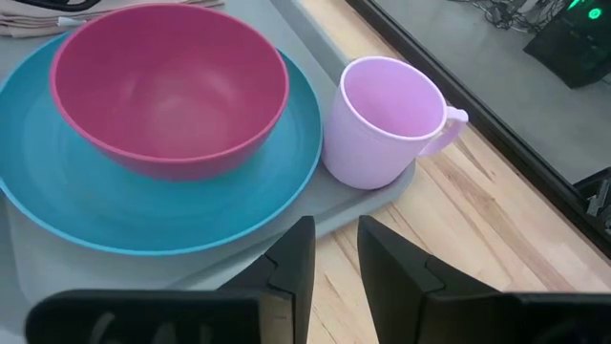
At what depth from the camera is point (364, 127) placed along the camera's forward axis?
0.223 metres

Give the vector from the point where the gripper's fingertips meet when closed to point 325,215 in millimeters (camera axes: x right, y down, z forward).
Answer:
(6, 18, 161)

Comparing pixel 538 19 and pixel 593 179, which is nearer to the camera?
pixel 593 179

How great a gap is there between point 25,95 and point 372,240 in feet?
0.985

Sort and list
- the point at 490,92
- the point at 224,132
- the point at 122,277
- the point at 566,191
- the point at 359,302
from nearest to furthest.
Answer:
the point at 122,277 < the point at 359,302 < the point at 224,132 < the point at 566,191 < the point at 490,92

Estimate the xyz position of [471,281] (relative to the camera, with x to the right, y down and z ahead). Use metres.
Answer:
(0.033, 0.022, 0.062)

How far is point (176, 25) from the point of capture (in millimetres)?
252

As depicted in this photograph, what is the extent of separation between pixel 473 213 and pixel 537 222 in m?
0.079

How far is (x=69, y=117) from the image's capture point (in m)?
0.179

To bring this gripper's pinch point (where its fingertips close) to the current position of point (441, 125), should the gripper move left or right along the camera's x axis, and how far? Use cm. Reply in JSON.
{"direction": "right", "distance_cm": 9.0}

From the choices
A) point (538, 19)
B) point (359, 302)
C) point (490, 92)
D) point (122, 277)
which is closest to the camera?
point (122, 277)

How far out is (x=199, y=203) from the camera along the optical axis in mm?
249

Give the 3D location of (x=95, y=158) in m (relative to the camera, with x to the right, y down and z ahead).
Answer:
(-0.171, -0.013, 0.250)

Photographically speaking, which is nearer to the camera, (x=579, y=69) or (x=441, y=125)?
(x=441, y=125)

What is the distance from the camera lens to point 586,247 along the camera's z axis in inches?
12.75

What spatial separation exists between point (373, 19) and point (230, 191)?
34.8 centimetres

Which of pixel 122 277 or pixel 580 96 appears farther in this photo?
pixel 580 96

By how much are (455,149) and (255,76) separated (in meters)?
0.243

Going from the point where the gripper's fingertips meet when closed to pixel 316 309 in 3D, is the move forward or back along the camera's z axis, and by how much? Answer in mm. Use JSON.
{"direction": "forward", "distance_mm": 124}

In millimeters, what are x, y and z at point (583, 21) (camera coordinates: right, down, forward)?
(1869, -1027, 2071)

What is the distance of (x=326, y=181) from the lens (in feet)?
0.961

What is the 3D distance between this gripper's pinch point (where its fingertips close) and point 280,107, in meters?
0.130

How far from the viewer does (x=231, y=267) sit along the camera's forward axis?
0.226 m

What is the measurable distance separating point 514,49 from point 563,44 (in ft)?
0.963

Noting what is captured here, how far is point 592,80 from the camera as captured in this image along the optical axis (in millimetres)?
2156

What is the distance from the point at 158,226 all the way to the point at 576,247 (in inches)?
15.98

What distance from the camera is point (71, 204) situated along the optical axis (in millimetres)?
223
